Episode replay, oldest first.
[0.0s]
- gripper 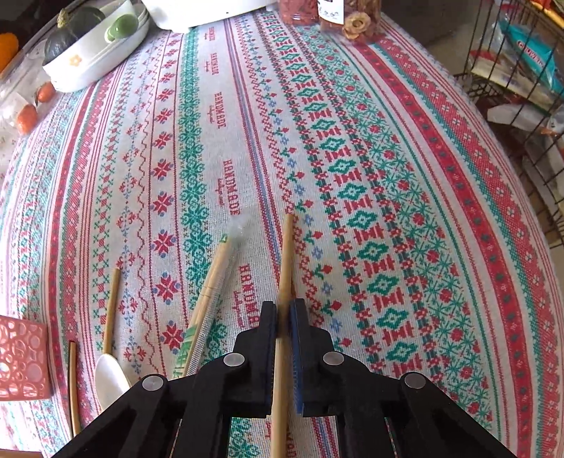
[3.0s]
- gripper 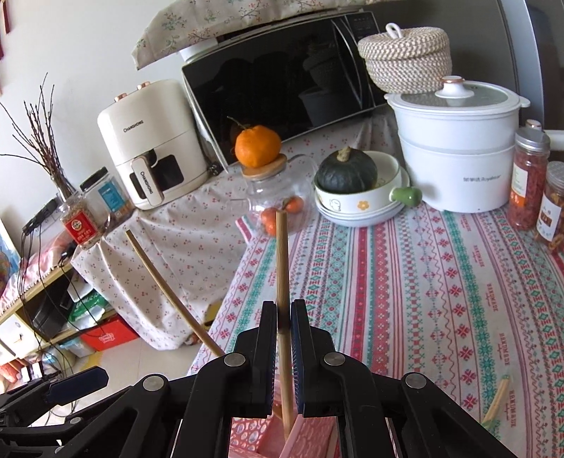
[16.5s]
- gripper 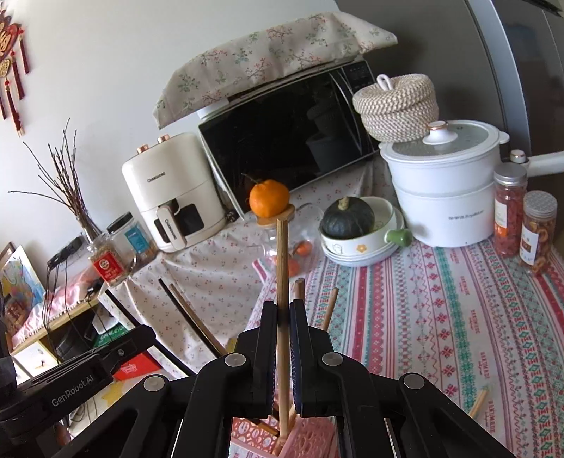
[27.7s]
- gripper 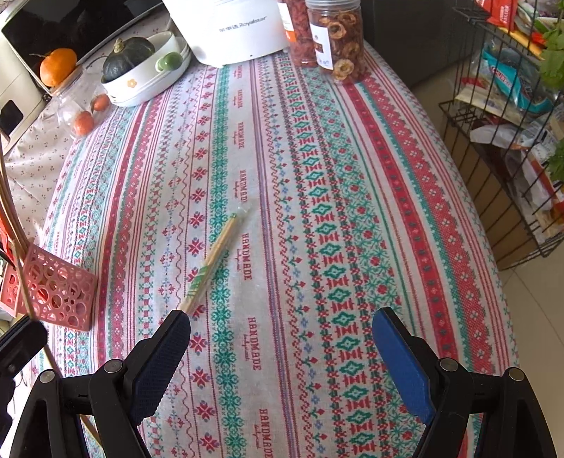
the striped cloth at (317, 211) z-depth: 214 mm
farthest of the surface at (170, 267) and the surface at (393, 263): the surface at (170, 267)
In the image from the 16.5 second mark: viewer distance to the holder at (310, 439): 201 mm
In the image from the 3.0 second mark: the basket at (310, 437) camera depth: 163 mm
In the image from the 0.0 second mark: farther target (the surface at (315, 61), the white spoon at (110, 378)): the surface at (315, 61)
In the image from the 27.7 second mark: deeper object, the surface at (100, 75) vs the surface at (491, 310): the surface at (100, 75)
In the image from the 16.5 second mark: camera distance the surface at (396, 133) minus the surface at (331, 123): -173 mm
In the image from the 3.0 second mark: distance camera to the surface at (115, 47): 538 mm
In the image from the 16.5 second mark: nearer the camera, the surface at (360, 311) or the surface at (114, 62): the surface at (360, 311)
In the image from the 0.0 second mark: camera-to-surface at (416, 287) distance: 119 mm
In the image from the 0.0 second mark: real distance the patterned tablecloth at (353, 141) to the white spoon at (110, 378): 208 mm
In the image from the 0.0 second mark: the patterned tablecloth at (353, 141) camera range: 152 mm
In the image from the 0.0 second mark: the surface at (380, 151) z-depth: 147 mm
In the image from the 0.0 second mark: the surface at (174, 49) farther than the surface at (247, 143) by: 60 mm
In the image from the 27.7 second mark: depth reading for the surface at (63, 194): 326 mm
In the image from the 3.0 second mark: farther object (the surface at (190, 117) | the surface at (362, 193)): the surface at (190, 117)
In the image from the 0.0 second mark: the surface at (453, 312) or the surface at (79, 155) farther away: the surface at (79, 155)
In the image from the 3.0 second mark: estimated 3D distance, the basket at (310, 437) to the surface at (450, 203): 371 mm
